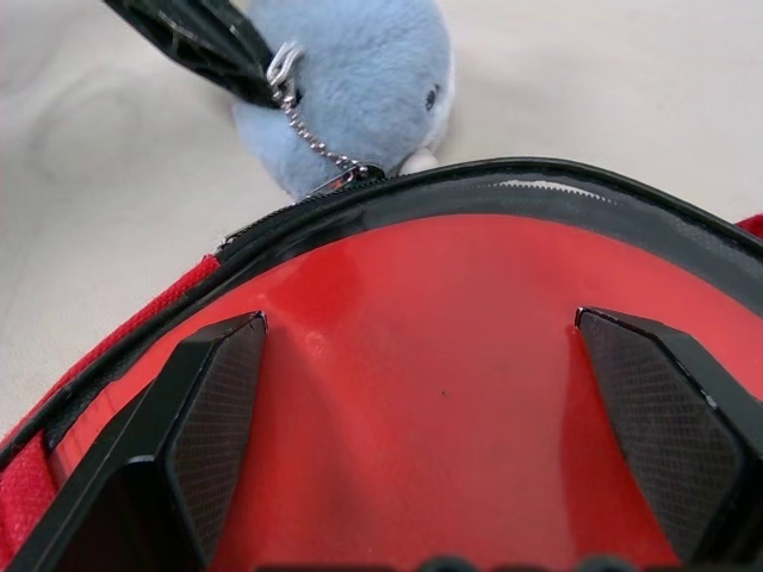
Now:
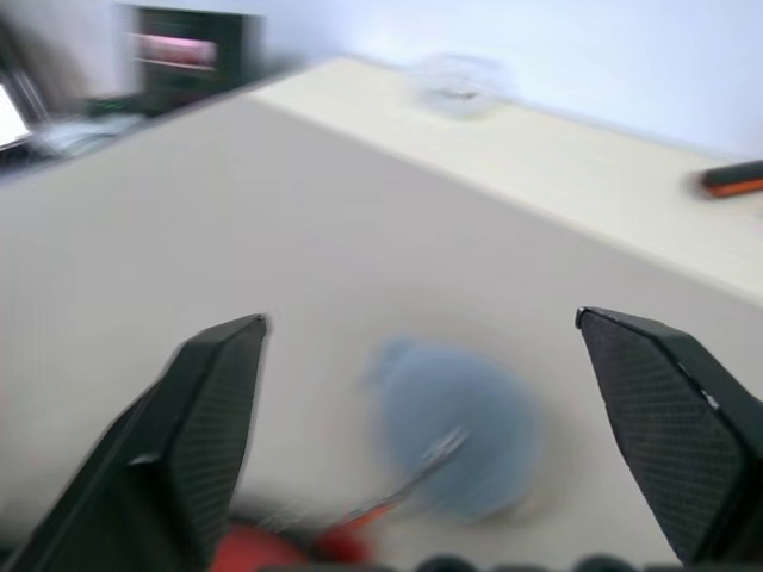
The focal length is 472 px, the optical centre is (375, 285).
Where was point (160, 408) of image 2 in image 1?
on the gripper
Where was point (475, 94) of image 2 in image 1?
out of view
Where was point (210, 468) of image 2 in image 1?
on the gripper
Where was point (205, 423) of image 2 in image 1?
on the gripper
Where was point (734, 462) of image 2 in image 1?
on the gripper
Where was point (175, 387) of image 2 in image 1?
on the gripper
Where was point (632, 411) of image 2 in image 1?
on the gripper
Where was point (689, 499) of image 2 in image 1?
on the gripper
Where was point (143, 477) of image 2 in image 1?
on the gripper
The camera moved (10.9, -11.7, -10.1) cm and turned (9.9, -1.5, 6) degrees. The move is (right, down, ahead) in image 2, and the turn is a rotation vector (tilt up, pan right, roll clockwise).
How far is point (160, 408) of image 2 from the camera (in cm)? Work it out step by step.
Match in image 1: it moves with the camera, so can't triangulate
Estimated depth ≈ 6.5 cm
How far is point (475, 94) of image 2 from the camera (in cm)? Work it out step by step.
Match in image 1: out of view, so can't triangulate
Estimated depth ≈ 60.6 cm
